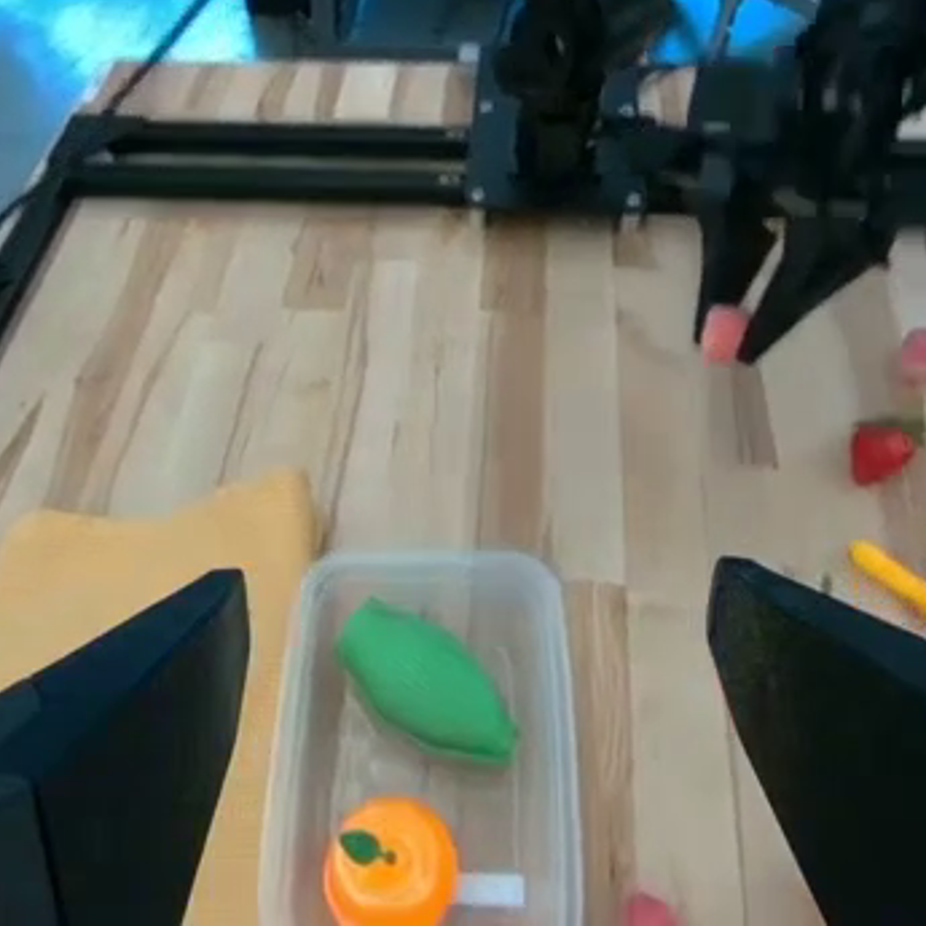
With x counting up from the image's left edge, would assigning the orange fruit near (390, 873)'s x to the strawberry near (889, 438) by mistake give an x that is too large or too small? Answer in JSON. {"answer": "too small"}
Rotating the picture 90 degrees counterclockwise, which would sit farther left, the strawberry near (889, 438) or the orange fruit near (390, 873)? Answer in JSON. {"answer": "the strawberry"}
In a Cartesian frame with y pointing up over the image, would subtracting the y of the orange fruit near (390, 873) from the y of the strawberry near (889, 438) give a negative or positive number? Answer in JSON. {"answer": "positive"}
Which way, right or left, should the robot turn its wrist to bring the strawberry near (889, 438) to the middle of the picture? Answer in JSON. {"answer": "right"}
